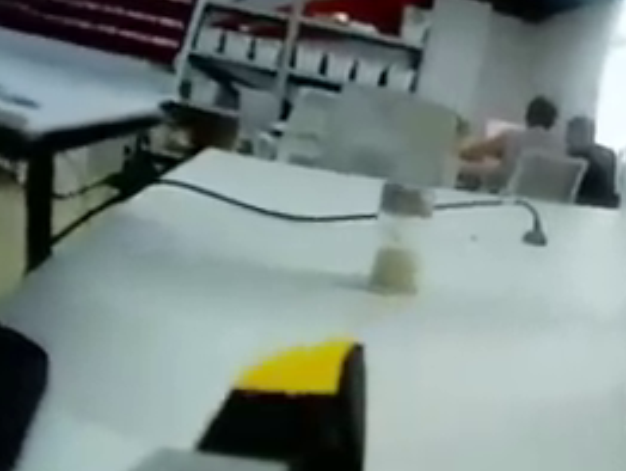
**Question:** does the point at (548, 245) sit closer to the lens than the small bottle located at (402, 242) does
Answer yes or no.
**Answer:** No.

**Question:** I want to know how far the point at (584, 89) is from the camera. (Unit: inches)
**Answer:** 163.4 inches.

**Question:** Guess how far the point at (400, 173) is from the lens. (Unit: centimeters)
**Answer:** 174.4 centimeters.

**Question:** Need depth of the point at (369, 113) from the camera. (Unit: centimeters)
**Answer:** 177.1 centimeters.

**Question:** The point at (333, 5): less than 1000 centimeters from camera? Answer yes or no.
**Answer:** Yes.

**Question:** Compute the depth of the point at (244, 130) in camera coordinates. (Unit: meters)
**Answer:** 3.647 meters.

